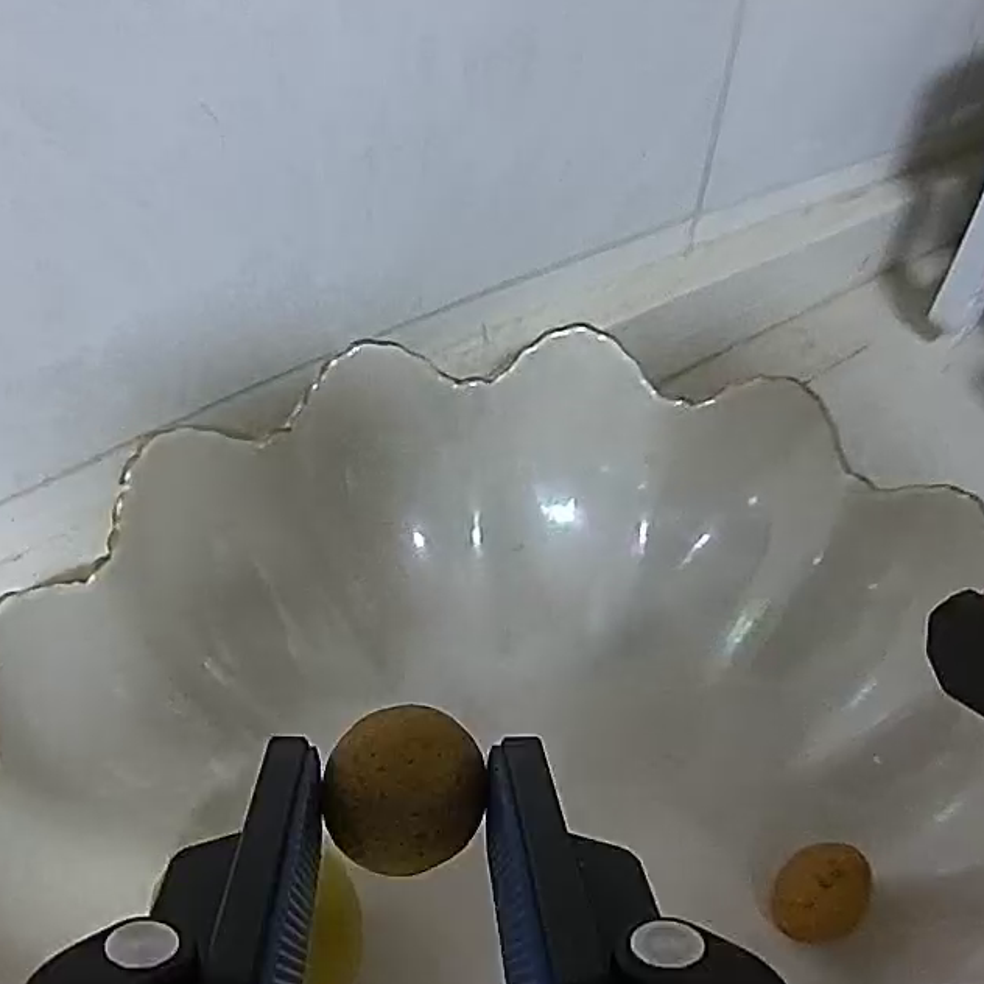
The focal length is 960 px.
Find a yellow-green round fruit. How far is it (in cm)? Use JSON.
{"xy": [408, 766], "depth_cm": 11.8}
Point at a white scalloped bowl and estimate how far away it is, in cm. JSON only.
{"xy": [607, 569], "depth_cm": 27.8}
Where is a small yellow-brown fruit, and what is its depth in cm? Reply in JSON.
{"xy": [822, 892], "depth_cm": 21.1}
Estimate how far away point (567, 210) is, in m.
0.287
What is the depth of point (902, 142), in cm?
37.0
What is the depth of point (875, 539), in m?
0.248
